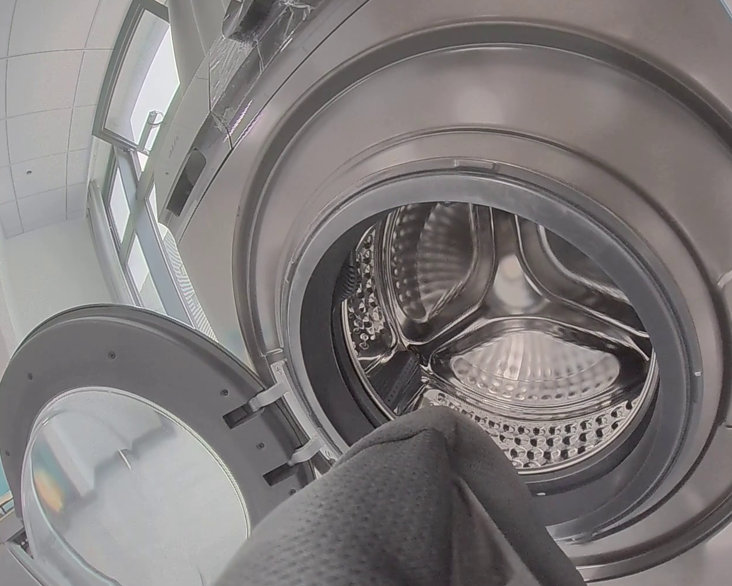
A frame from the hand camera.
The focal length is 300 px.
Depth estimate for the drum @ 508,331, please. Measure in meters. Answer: 0.44
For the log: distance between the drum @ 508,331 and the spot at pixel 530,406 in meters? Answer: 0.13
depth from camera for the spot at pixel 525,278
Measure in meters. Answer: 0.39
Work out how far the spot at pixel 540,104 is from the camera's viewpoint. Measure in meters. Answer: 0.11
